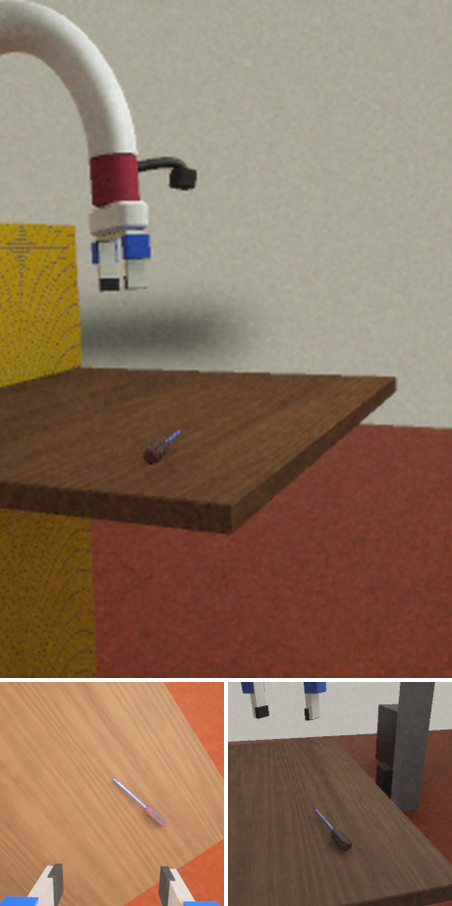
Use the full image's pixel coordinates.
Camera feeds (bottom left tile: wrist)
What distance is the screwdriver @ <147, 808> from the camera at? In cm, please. 31.4 centimetres.
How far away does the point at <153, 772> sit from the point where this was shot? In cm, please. Roughly 32.0 centimetres from the viewpoint.
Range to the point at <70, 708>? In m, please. It's 0.296 metres away.
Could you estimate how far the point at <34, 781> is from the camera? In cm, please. 31.4 centimetres, roughly.
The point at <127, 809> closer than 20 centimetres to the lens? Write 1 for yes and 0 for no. 0
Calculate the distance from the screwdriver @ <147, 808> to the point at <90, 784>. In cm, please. Around 11.4 centimetres.
